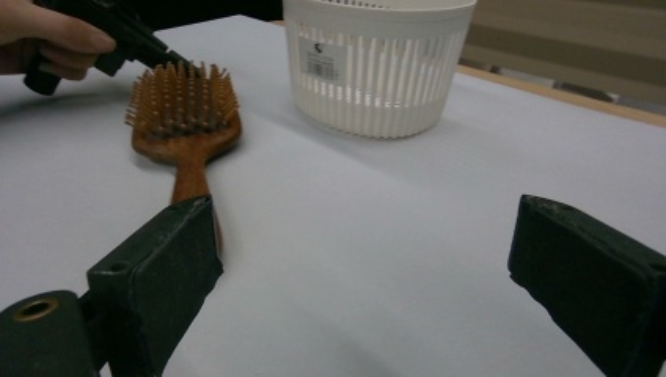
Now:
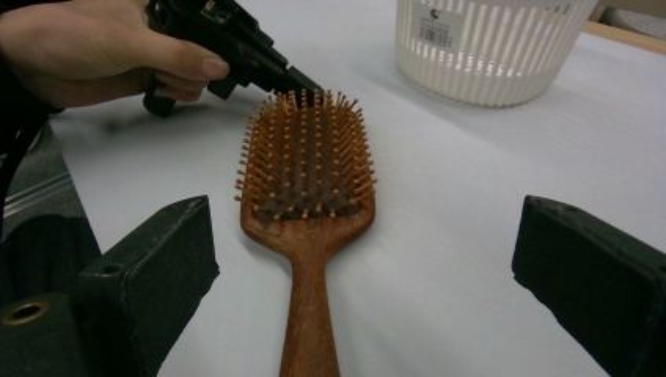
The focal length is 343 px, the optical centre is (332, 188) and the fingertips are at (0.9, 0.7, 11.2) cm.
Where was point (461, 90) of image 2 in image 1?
[353, 123]
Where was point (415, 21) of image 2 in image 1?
[302, 57]
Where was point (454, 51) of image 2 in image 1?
[342, 84]
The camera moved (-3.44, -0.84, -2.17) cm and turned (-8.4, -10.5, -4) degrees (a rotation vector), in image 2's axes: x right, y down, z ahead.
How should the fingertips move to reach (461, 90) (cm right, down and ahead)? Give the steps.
Match in image 1: (353, 123)
Lens distortion: small
With the camera's turn undone = (353, 123) rotated by (8.4, 10.5, 4) degrees = (427, 70)
Parallax in x = 427 − 461 = -34 px
Pixels from centre = 427 − 332 = 95 px
Depth = (focal length × move right − pixels from centre × move ahead) / parallax = (343 × (-3.44) − 95 × (-2.17)) / (-34) = (-1179.92 − (-206.15)) / (-34) = -973.77 / (-34) = 28.6 cm
Right of the camera = (x − centre x) × depth / focal length = (461 − 332) × 28.6 / 343 = 10.8 cm
Down from the camera = (y − centre y) × depth / focal length = (90 − 188) × 28.6 / 343 = -8.2 cm
From the fingertips = (right, down, depth) − fingertips = (10.8, -8.2, 28.6) − (0.9, 0.7, 11.2) = (9.9, -8.9, 17.4) cm
Would the fingertips close on that exact spot? no
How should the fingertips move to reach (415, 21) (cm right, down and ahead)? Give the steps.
Match in image 1: (302, 57)
Lens distortion: small
With the camera's turn undone = (302, 57) rotated by (8.4, 10.5, 4) degrees = (377, -5)
Parallax in x = 377 − 415 = -38 px
Pixels from centre = 377 − 332 = 45 px
Depth = (focal length × move right − pixels from centre × move ahead) / parallax = (343 × (-3.44) − 45 × (-2.17)) / (-38) = (-1179.92 − (-97.65)) / (-38) = -1082.27 / (-38) = 28.5 cm
Right of the camera = (x − centre x) × depth / focal length = (415 − 332) × 28.5 / 343 = 6.9 cm
Down from the camera = (y − centre y) × depth / focal length = (21 − 188) × 28.5 / 343 = -13.9 cm
From the fingertips = (right, down, depth) − fingertips = (6.9, -13.9, 28.5) − (0.9, 0.7, 11.2) = (6.0, -14.6, 17.3) cm
Would the fingertips close on that exact spot? no
